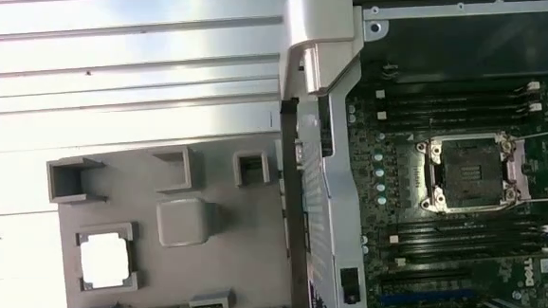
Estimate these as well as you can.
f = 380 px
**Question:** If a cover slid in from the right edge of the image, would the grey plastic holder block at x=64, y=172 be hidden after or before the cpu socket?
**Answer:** after

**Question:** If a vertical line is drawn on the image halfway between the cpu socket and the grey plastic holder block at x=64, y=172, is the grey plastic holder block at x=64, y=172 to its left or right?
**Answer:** left

